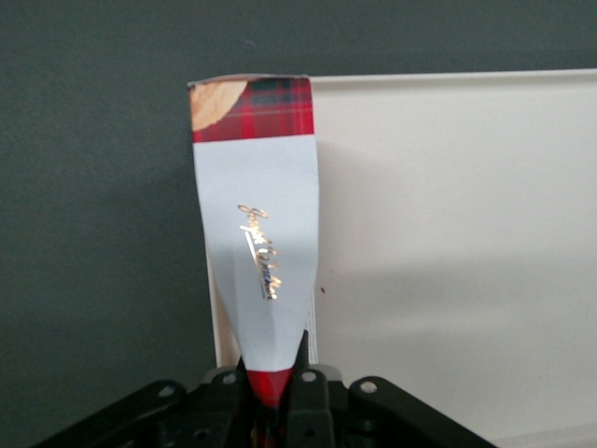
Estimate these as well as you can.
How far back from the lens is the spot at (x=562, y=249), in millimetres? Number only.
252
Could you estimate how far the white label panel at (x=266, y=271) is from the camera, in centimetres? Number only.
11.6
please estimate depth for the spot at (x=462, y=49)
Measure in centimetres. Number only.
23.4
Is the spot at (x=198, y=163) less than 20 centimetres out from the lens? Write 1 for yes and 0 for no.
1
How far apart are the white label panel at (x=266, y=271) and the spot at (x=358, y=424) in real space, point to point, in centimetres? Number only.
5.3
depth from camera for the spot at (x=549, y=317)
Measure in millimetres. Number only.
253
